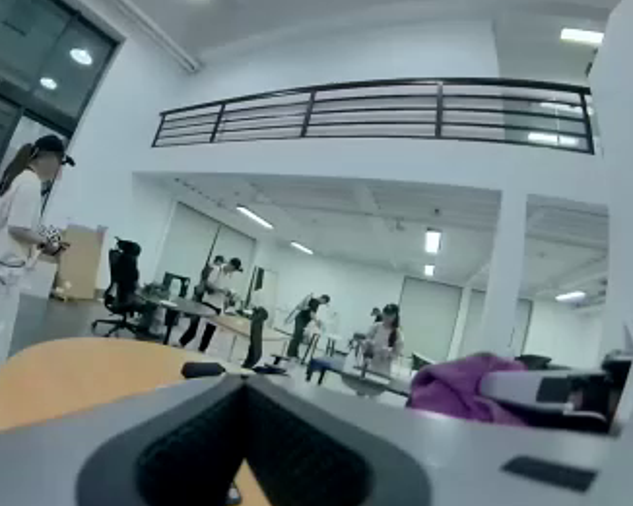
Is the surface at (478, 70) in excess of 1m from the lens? Yes.
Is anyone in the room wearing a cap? Yes, a dark cap
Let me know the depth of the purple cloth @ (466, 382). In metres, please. 0.24
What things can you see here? People, tables, an office chair, a cloth, a railing, ceiling lights
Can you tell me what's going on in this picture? Several people are standing around tables in a bright, white room with an upper level, seen from behind a dark gripper at a table.
